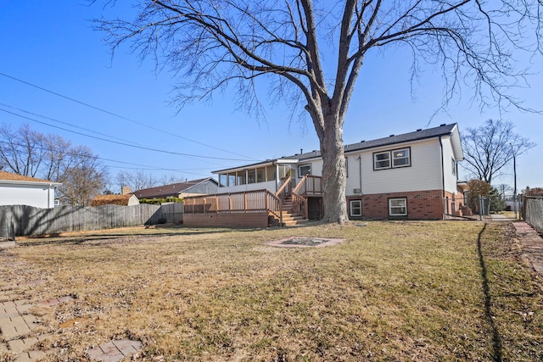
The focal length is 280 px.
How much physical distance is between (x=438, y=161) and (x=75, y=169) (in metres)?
38.7

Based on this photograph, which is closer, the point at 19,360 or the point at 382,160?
the point at 19,360

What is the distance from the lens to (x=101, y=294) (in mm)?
3607

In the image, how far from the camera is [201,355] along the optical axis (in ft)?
7.00

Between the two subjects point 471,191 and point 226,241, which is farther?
point 471,191

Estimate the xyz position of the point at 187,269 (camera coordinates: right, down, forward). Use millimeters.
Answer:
(-1423, 1502, 4785)

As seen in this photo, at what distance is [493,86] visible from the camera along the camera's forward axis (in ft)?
23.9

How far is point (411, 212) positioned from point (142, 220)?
17235 mm

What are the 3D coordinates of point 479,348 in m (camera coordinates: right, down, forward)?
(1.55, 1.25, 2.10)

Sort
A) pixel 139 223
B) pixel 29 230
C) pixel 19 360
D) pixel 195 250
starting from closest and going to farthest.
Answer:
1. pixel 19 360
2. pixel 195 250
3. pixel 29 230
4. pixel 139 223

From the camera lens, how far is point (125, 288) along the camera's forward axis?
3814 mm

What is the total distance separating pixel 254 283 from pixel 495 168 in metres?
43.5

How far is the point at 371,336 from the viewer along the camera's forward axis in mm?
2326

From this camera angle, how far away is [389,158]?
1562cm

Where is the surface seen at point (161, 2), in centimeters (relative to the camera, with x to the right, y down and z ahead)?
(-349, -567, 894)

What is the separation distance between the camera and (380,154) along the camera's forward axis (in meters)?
16.0

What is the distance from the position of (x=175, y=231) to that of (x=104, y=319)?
35.8 ft

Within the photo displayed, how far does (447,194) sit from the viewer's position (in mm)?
15031

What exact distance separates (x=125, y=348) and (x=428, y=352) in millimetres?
2357

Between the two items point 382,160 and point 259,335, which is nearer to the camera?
point 259,335

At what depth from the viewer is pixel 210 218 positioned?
17.2m

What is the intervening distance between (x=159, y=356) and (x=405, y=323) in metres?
2.08

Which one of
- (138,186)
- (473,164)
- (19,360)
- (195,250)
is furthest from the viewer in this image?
(138,186)
